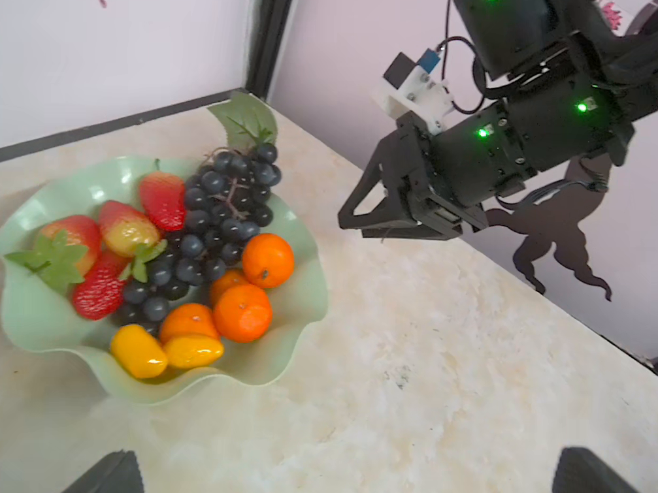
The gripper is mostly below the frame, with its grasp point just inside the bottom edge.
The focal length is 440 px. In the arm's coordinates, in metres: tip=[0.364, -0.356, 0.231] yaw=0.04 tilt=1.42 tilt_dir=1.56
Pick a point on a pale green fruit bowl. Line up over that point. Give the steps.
Pale green fruit bowl: pixel (43, 326)
Going straight down, the gripper lands: below the picture
Offset right in the picture: about -0.137 m
Offset up in the picture: about 0.140 m
Picture right, in the arm's axes = (cos(yaw), sin(yaw)) = (cos(0.04), sin(0.04)) = (0.999, 0.040)
Picture up, in the arm's axes = (-sin(yaw), cos(yaw)) = (-0.040, 0.999)
Move = offset right * picture right + offset up * picture up = -0.137 * (0.999, 0.040) + 0.140 * (-0.040, 0.999) = (-0.142, 0.134) m
Goal = tip + move = (0.364, -0.356) + (-0.142, 0.134) = (0.222, -0.222) m
Length of the move = sqrt((-0.142)^2 + 0.134^2) = 0.195 m
Lined up already (within 0.02 m)? 0.195 >= 0.02, so no
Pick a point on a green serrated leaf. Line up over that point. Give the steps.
Green serrated leaf: pixel (247, 119)
Going straight down, the gripper lands: below the picture
Offset right in the picture: about -0.057 m
Offset up in the picture: about 0.340 m
Picture right, in the arm's axes = (cos(yaw), sin(yaw)) = (cos(0.04), sin(0.04)) = (0.999, 0.040)
Picture up, in the arm's axes = (-sin(yaw), cos(yaw)) = (-0.040, 0.999)
Move = offset right * picture right + offset up * picture up = -0.057 * (0.999, 0.040) + 0.340 * (-0.040, 0.999) = (-0.071, 0.337) m
Goal = tip + move = (0.364, -0.356) + (-0.071, 0.337) = (0.293, -0.019) m
Length of the move = sqrt((-0.071)^2 + 0.337^2) = 0.344 m
Lined up already (within 0.02 m)? 0.344 >= 0.02, so no
